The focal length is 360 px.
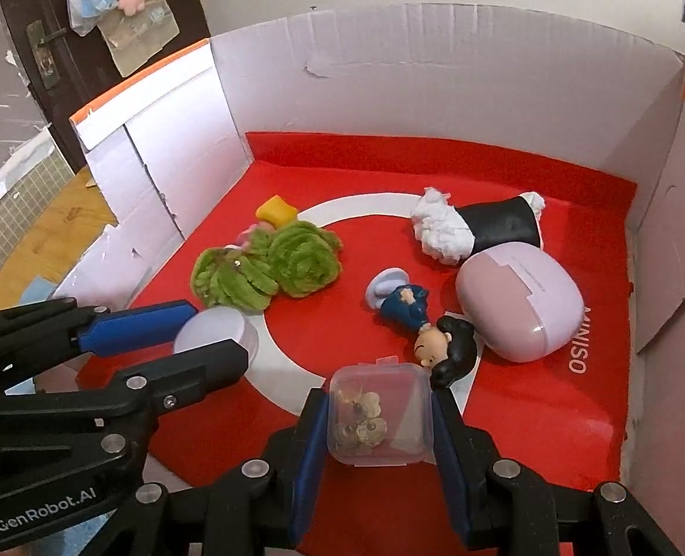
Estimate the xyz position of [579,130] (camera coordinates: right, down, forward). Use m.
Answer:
(0.114, -0.076, 0.139)

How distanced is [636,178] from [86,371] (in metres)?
0.312

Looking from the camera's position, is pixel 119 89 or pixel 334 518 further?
pixel 119 89

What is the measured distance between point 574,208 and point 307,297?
0.150 m

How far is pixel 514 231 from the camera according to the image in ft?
0.477

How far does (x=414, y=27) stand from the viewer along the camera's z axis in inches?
5.84

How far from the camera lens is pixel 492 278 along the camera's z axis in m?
0.125

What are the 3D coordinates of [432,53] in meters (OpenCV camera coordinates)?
(0.042, -0.115, 0.154)

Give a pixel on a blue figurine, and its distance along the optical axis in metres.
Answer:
[422, 321], 0.133 metres

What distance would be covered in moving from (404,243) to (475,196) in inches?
2.04

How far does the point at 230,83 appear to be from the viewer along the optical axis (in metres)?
0.216

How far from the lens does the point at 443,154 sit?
192mm

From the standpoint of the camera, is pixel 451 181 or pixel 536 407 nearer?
pixel 536 407

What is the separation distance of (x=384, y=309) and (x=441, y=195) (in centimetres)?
6.5

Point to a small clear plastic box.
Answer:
(380, 411)

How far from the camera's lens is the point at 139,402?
3.55 inches

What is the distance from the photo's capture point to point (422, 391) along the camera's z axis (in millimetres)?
107

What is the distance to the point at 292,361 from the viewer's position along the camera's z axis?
0.147 metres

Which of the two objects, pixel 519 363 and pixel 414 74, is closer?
pixel 519 363
